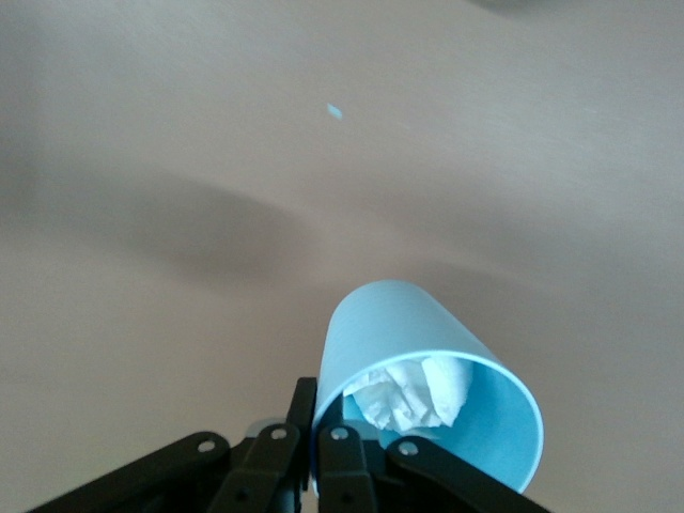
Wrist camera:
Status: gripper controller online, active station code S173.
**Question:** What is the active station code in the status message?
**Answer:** The active station code is S173.

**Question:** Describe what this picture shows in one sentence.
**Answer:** A black gripper is at a light blue cup with a crumpled white tissue or cloth inside it, over a plain pale surface with soft shadows.

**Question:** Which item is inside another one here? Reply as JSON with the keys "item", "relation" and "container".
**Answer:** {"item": "crumpled white tissue or cloth", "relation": "in", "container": "light blue cup"}

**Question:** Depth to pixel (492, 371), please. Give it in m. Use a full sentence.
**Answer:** Pixel (492, 371) sits 0.155 m from the camera.

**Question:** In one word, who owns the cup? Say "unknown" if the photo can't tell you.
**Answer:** Unknown

